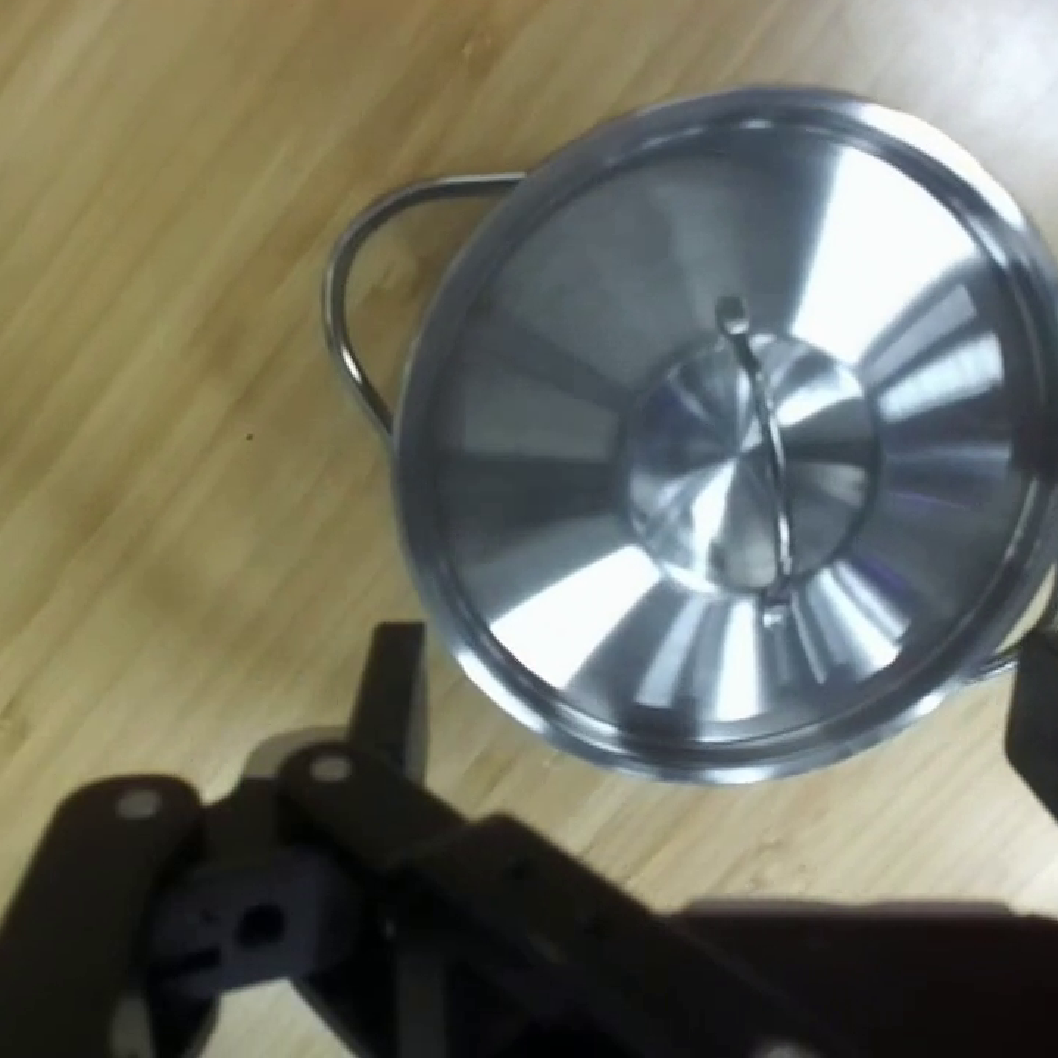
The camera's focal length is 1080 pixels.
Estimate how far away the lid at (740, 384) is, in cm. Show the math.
Real size ≈ 11.6 cm
Endpoints: (740, 90), (740, 780)
Apparent size = 780 - 90 = 690 px
Distance = focal length · real size / apparent size = 1080 · 11.6 / 690 = 18.2 cm
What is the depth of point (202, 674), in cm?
24.3
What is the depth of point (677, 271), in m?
0.17
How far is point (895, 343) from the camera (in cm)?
17.8
